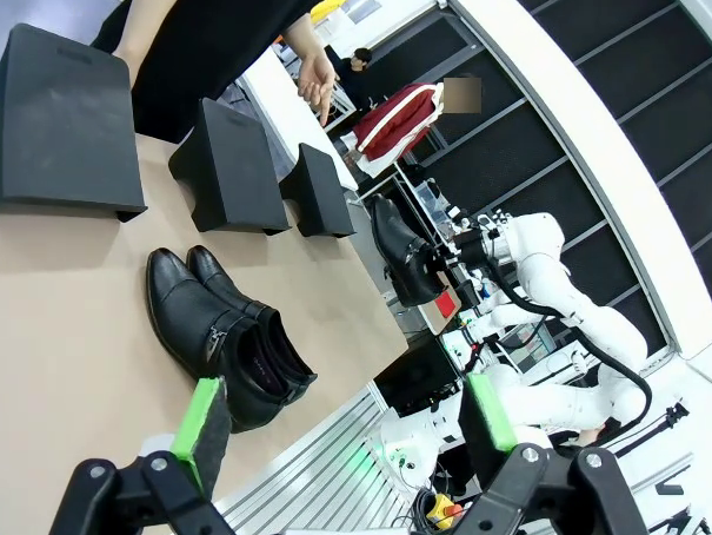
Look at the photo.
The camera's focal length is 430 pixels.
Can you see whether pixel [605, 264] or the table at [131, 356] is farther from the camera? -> pixel [605, 264]
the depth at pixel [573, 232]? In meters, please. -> 4.231 m
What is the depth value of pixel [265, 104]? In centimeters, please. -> 135.1 cm
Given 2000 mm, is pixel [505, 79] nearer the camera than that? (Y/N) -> N
